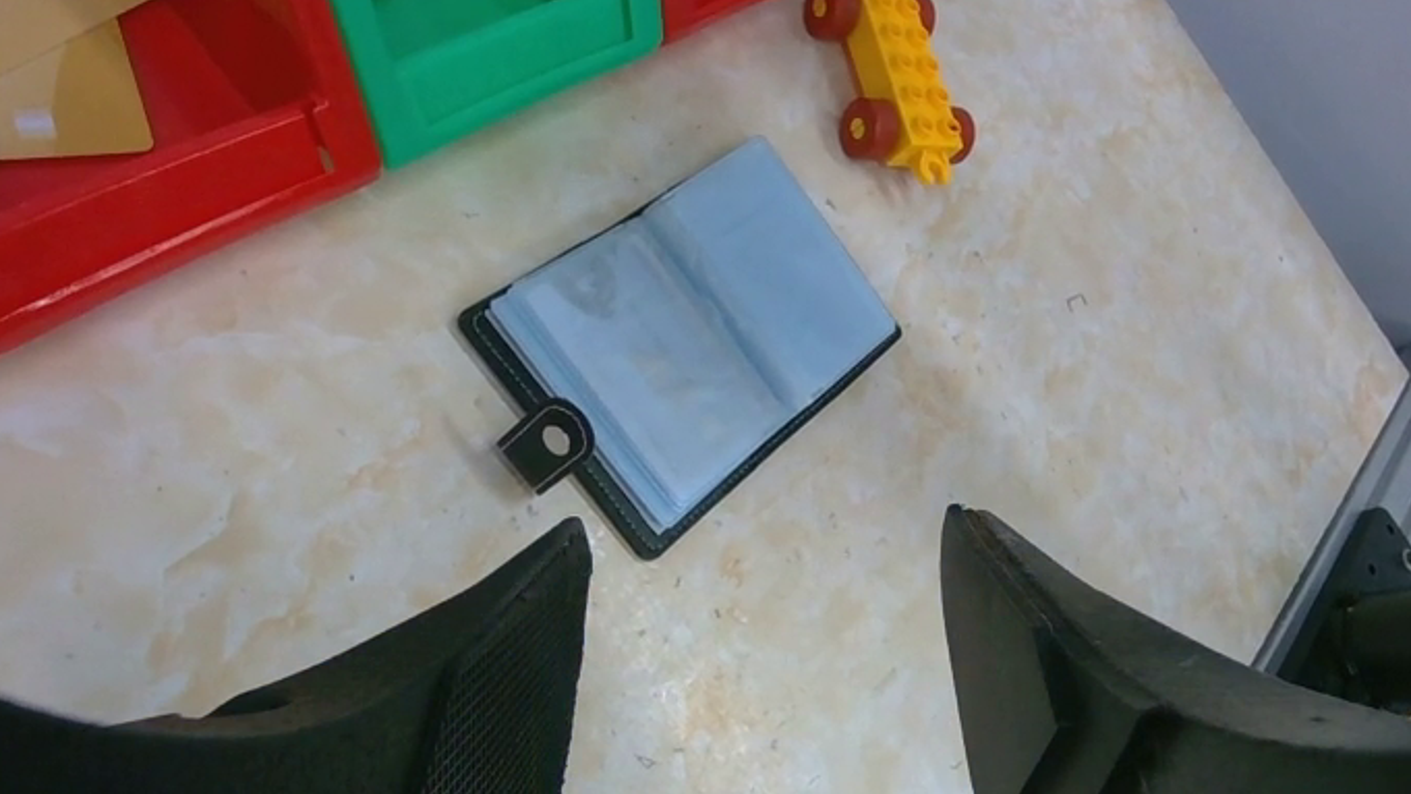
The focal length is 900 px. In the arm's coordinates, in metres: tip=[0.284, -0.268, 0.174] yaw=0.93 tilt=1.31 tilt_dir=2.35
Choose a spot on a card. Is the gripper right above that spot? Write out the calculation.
Card: at (59, 110)
Spot straight below the gripper: (539, 654)
Offset right in the picture: about -0.156 m
Offset up in the picture: about 0.138 m
Picture right, in the arm's axes = (cos(yaw), sin(yaw)) = (cos(0.93), sin(0.93)) = (0.598, 0.802)
Picture up, in the arm's axes = (-sin(yaw), cos(yaw)) = (-0.802, 0.598)
Move = offset right * picture right + offset up * picture up = -0.156 * (0.598, 0.802) + 0.138 * (-0.802, 0.598) = (-0.204, -0.043) m
Goal = tip + move = (0.284, -0.268) + (-0.204, -0.043) = (0.080, -0.311) m
Length of the move = sqrt((-0.204)^2 + (-0.043)^2) = 0.208 m
Lined up (within 0.02 m)? 0.208 >= 0.02, so no
